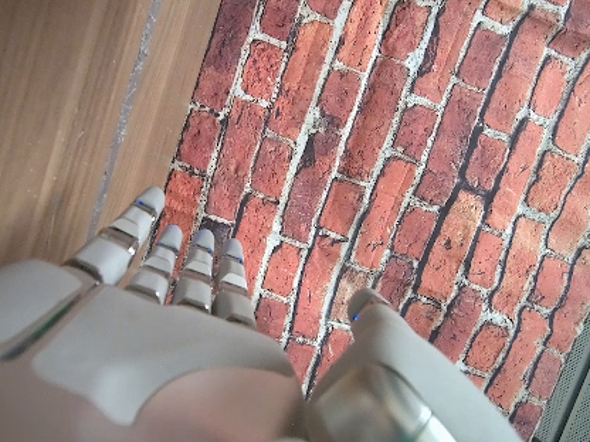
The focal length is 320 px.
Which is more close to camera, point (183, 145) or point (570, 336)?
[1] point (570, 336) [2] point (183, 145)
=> 2
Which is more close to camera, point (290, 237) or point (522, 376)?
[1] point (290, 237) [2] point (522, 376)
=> 1
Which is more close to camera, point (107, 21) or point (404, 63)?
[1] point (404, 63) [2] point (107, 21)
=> 2
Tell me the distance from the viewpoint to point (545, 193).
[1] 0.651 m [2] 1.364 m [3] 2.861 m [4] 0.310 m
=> 1
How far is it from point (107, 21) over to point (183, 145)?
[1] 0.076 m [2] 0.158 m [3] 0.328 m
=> 3
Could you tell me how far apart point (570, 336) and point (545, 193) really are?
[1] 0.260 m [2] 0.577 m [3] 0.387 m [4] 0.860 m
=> 1
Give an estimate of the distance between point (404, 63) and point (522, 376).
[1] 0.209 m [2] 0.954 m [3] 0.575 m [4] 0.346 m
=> 3
